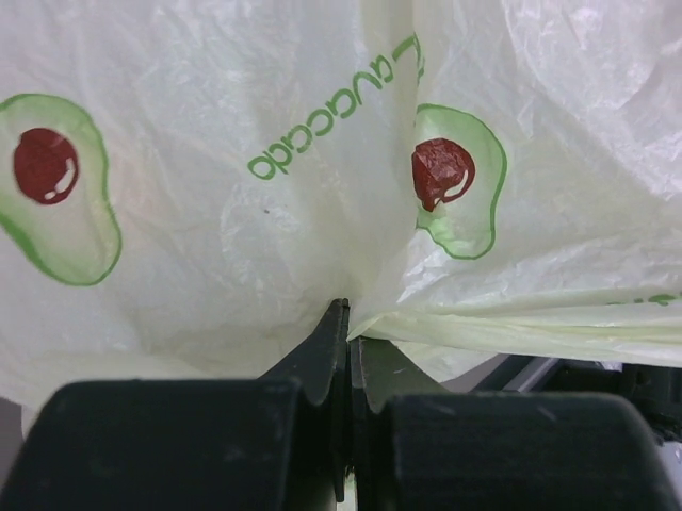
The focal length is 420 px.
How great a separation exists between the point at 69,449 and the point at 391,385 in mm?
58

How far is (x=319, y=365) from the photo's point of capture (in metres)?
0.09

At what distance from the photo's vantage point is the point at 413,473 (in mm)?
32

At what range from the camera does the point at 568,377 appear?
501 mm

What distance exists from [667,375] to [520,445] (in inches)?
19.59

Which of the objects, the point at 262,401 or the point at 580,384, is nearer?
the point at 262,401

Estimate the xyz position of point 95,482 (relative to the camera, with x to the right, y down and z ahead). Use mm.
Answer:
(-18, 17, 30)

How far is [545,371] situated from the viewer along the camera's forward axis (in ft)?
1.61

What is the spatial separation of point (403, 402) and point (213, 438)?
0.052ft

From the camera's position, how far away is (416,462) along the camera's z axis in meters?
0.03

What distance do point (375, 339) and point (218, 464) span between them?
82 millimetres

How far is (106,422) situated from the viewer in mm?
33

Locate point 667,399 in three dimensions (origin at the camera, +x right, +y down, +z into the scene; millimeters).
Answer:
(310, 137, 390)

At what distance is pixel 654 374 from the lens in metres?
0.41

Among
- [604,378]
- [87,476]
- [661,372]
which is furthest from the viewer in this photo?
[604,378]

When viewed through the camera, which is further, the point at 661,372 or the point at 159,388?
the point at 661,372

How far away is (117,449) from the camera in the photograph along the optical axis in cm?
3.2
